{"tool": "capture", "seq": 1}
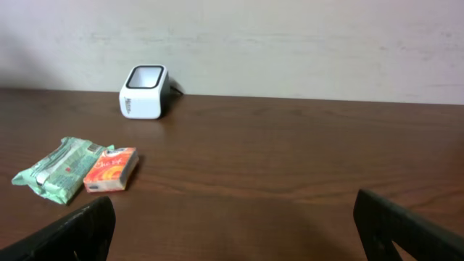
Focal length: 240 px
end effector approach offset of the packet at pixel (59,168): 19.9 centimetres
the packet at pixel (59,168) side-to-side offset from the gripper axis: left 23.9 centimetres
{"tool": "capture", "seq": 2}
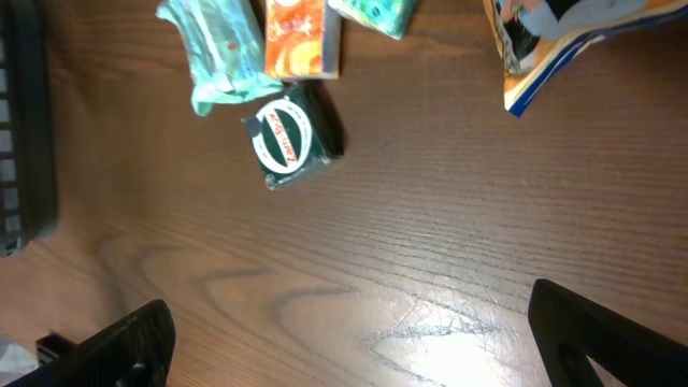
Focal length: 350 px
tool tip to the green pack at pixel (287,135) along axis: 18.7 centimetres
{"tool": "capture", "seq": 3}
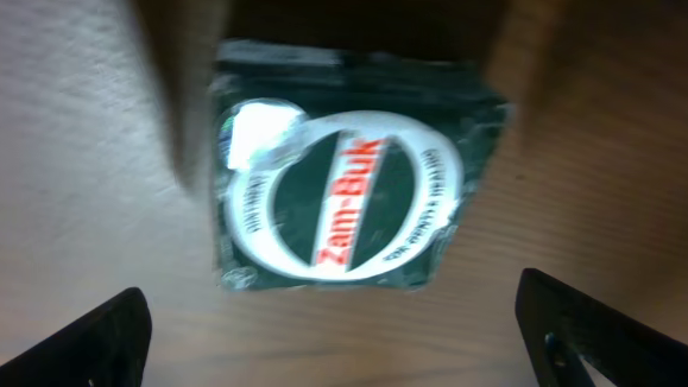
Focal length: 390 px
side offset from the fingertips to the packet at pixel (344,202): right 0.5 centimetres
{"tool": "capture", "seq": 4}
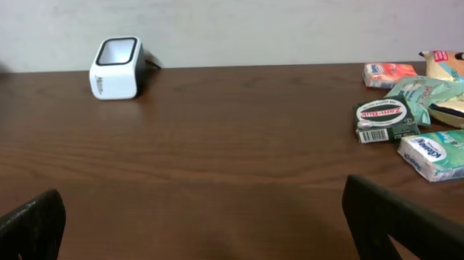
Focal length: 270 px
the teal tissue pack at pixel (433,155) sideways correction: right 25.8 centimetres
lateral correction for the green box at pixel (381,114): right 24.2 centimetres
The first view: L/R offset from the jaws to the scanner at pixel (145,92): left 17.7 centimetres
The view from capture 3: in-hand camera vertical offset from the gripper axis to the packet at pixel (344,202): up 2.9 centimetres
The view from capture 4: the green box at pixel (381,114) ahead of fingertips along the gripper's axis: 25.0 centimetres
